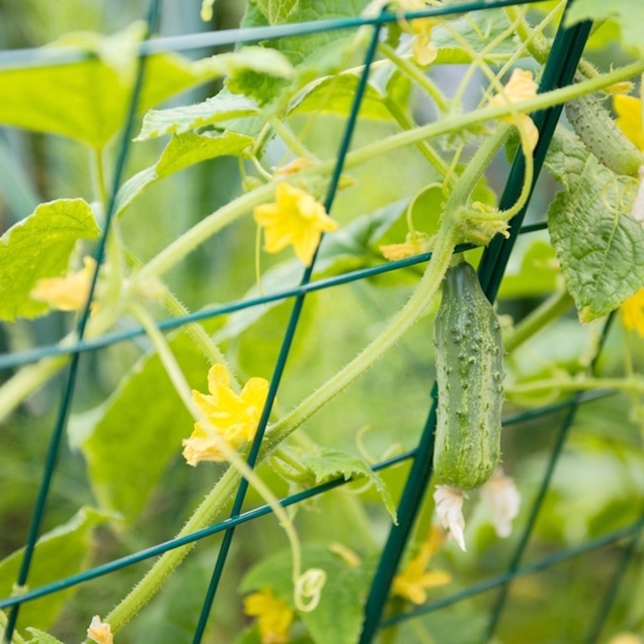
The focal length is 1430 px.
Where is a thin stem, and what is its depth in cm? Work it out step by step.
Pixel: (220, 443)
Opposite edges: (132, 304), (297, 603)
Apparent size = √((297 - 132)² + (603 - 304)²) = 342 px
Actual size ≈ 11.1 cm
Distance = focal length · actual size / apparent size = 1430 · 11.1 / 342 = 46.4 cm
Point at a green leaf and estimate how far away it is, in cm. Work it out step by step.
Pixel: (139, 431)
Opposite edges: (102, 505), (187, 335)
Apparent size = √((187 - 102)² + (505 - 335)²) = 190 px
Actual size ≈ 10.2 cm
Distance = focal length · actual size / apparent size = 1430 · 10.2 / 190 = 76.8 cm
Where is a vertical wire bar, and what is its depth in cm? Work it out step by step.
Pixel: (541, 492)
Opposite edges: (485, 639), (614, 312)
Apparent size = √((614 - 485)² + (639 - 312)²) = 352 px
Actual size ≈ 18.2 cm
Distance = focal length · actual size / apparent size = 1430 · 18.2 / 352 = 73.9 cm
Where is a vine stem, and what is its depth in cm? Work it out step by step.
Pixel: (330, 388)
Opposite edges: (113, 628), (507, 129)
Apparent size = √((507 - 113)² + (628 - 129)²) = 636 px
Actual size ≈ 23.9 cm
Distance = focal length · actual size / apparent size = 1430 · 23.9 / 636 = 53.7 cm
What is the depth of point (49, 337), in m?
0.994
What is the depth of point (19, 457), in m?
1.004
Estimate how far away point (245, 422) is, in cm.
52.8
